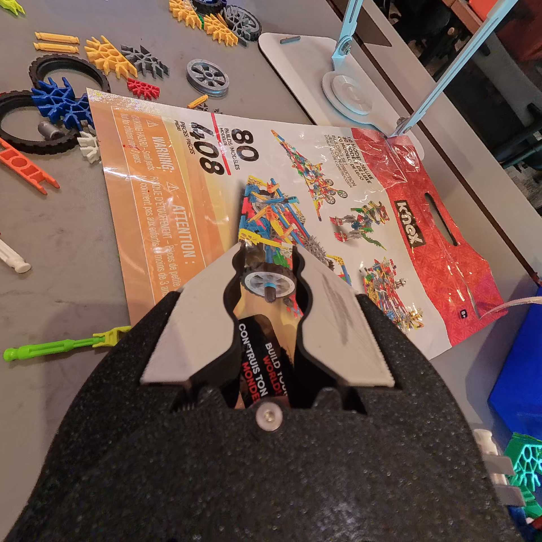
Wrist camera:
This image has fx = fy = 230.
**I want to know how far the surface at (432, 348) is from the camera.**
It's 20.1 cm away.

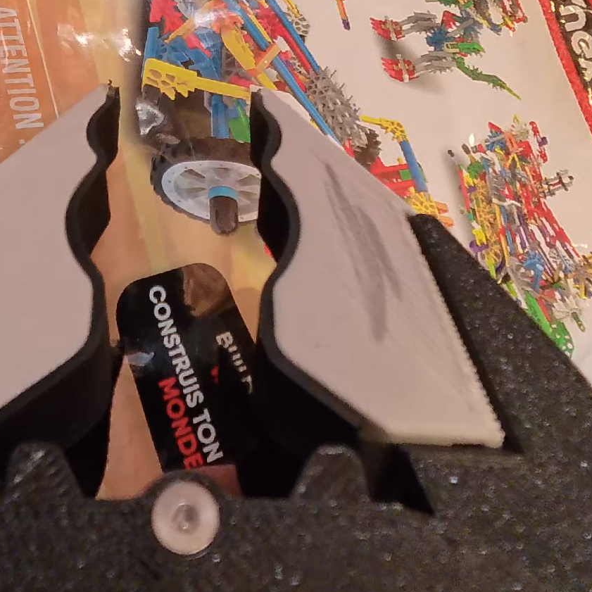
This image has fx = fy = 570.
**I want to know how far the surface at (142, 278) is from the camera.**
It's 14.6 cm away.

